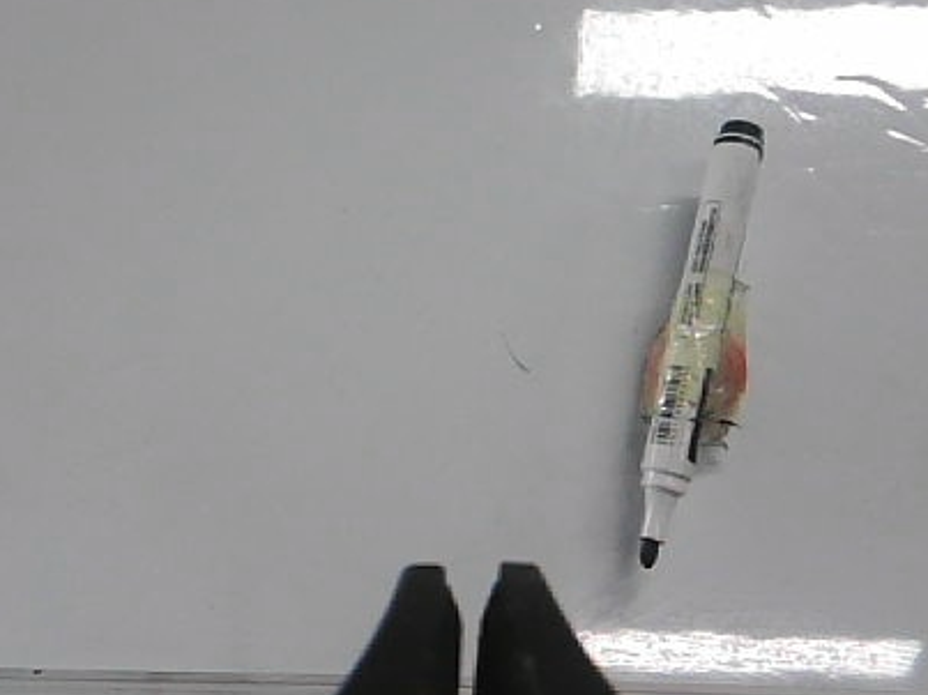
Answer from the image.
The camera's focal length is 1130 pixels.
Operator: how far is the marker at (710, 288) off the gripper centerline, left or right? Answer in cm. No need to be exact.
Robot: 7 centimeters to the right.
Operator: how far do I still have to push forward to be even with the marker at (710, 288)
Answer in cm. No need to be exact.
Robot: ~22 centimeters.
